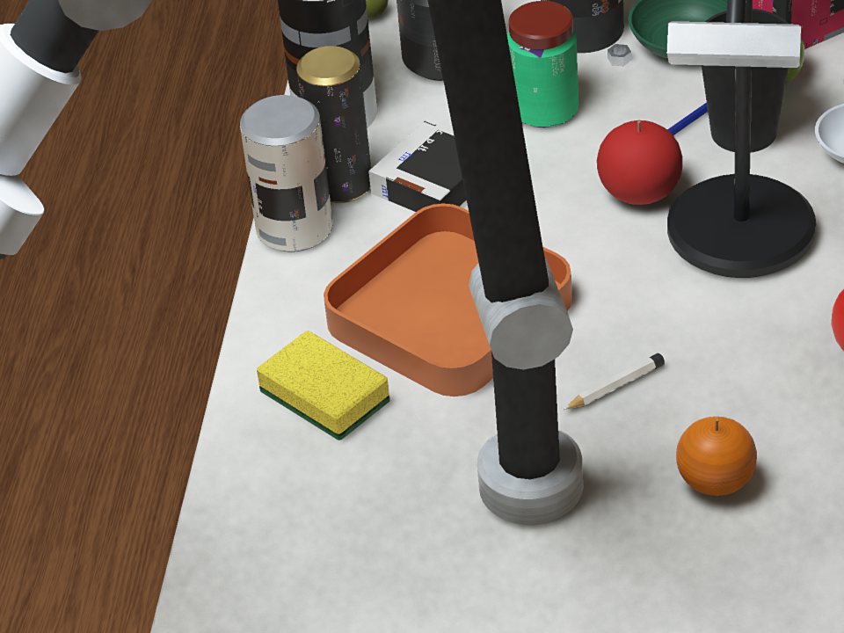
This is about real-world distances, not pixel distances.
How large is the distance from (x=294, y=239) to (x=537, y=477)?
365 millimetres

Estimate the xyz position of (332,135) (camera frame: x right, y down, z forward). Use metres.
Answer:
(-0.075, -0.152, 2.116)

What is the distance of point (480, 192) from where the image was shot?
1.678 m

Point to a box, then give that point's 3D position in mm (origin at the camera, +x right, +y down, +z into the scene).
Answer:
(420, 170), at (-1, -124, 2153)

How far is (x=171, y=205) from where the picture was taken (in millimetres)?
3268

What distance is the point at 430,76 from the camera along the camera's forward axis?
2.281 metres

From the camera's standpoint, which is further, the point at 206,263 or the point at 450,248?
the point at 206,263

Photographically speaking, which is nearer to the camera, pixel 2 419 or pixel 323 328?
pixel 323 328

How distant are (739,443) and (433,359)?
0.282m

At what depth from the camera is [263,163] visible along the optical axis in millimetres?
2062

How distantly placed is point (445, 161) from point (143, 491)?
2.853 feet

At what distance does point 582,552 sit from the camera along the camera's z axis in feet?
6.077

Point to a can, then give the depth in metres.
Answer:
(287, 172), 2.065 metres

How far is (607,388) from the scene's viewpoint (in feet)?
6.452

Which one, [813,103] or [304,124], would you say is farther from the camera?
[813,103]

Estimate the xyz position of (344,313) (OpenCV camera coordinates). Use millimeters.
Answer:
(-64, -3, 2061)

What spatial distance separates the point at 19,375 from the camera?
304.7 centimetres

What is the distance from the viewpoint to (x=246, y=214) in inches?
127.72

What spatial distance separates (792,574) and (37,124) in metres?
0.643
